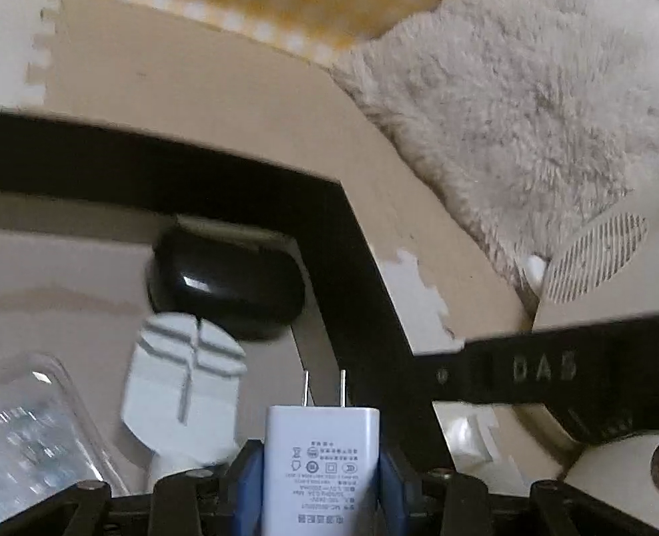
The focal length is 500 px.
How much distance separates the camera from the open black box at (x=368, y=268)? Roughly is fine. Use a full sentence.

The range from the camera to the open black box at (x=368, y=268) is 23cm.

Check whether the distance from the camera to the white plug-in charger at (x=319, y=450) exceeds 20cm. Yes or no?

No.

What's the straight distance from the spot at (x=97, y=183) over to the glossy black case at (x=223, y=282)? Roughly is fine. Use a full sentence.

Taking depth into account, the spot at (x=97, y=183) and the glossy black case at (x=223, y=282) are 7cm apart.

Does the spot at (x=21, y=304) sit beyond the 30cm mark from the camera? Yes or no?

No.

I need the depth offset of the spot at (x=514, y=443) relative to the glossy black case at (x=223, y=282), please. Roughly is fine. Use a full sentence.

From the viewpoint, the spot at (x=514, y=443) is farther than the glossy black case at (x=223, y=282) by approximately 11cm.

the depth at the spot at (x=140, y=506)? Roughly is fine. Use a full sentence.

The spot at (x=140, y=506) is at a depth of 9cm.

The spot at (x=43, y=213) is it farther from camera than the spot at (x=123, y=510)? Yes or no?

Yes.

